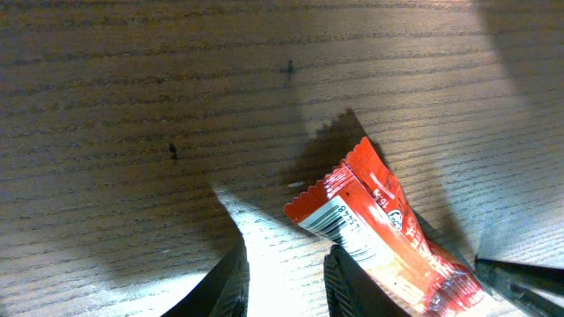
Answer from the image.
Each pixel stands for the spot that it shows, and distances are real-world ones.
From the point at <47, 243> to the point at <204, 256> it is 4.1 centimetres.
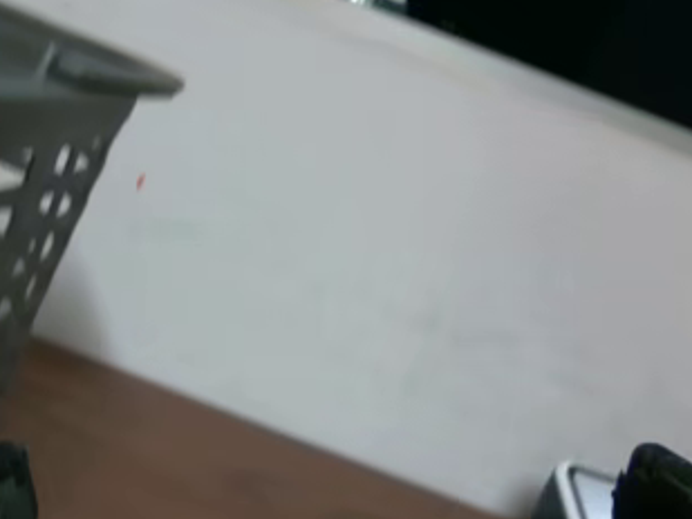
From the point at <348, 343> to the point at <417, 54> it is 25.2 centimetres.
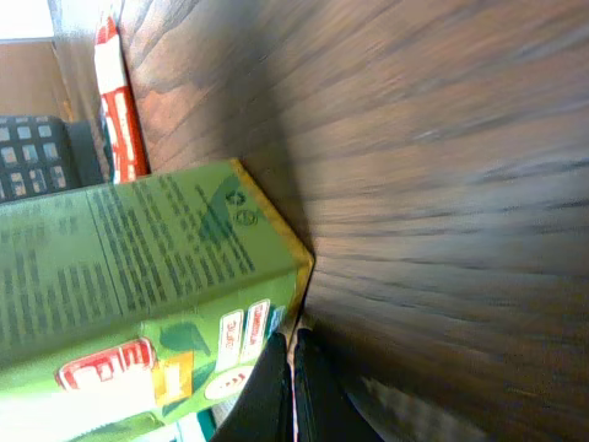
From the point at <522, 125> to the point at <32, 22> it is 96.5 centimetres.
